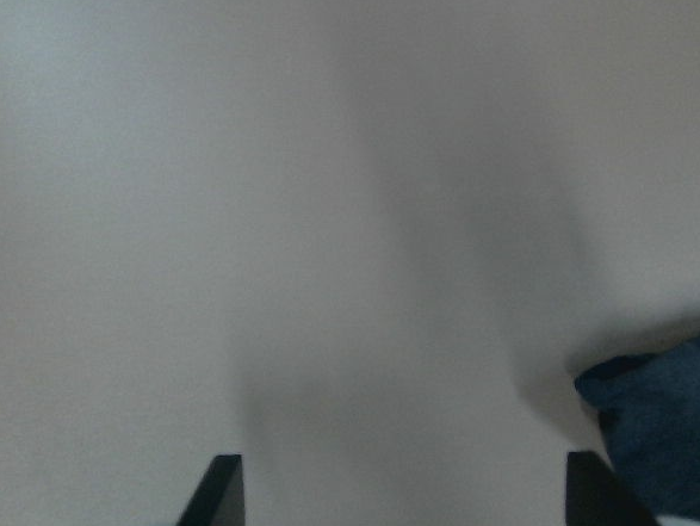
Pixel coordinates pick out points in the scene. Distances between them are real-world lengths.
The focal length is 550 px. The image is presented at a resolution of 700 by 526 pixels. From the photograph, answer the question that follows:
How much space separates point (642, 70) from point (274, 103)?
19.0 cm

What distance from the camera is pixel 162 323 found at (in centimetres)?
22.8

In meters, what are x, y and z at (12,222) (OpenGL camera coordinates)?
(-0.143, 0.017, -0.237)

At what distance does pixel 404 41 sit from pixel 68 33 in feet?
0.534

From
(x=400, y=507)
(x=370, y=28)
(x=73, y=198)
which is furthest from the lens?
(x=370, y=28)

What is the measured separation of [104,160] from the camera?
249 millimetres

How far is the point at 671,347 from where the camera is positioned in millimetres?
236

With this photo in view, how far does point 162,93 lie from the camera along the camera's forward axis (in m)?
0.260

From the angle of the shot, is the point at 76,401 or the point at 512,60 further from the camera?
the point at 512,60

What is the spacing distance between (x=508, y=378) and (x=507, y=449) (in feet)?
0.092

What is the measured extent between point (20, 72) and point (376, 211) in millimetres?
177

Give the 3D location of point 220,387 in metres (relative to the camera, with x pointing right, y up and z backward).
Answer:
(-0.052, -0.049, -0.221)

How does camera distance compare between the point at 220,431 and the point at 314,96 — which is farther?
the point at 314,96

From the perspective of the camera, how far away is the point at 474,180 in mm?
258

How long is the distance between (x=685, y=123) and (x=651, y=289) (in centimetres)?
9.4

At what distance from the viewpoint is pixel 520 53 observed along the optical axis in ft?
0.924

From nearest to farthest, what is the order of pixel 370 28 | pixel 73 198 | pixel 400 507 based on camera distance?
pixel 400 507 < pixel 73 198 < pixel 370 28

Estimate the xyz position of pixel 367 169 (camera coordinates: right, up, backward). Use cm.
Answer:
(0.8, 4.3, -25.6)

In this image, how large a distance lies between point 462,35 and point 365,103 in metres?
0.066

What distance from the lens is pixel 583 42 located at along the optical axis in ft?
0.942

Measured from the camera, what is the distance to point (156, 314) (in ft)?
0.752

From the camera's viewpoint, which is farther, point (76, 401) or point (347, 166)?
point (347, 166)

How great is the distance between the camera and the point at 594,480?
11.7cm
